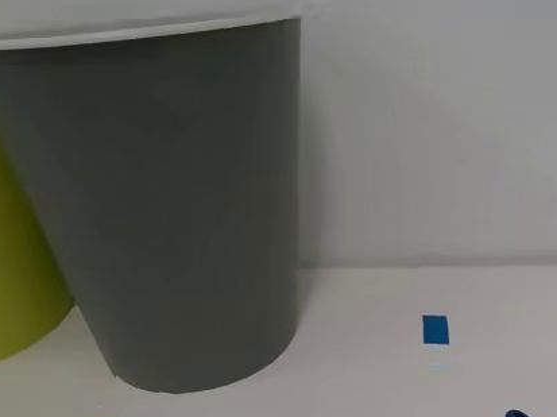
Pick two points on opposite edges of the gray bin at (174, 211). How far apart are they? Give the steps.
True size ≈ 16.1 cm
Edge pixels: (37, 215), (297, 196)
Size in the image = √((297 - 37)² + (215 - 196)²) = 261 px
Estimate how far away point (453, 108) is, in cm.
43.2
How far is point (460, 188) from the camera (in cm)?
46.7
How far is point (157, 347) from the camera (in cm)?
34.6
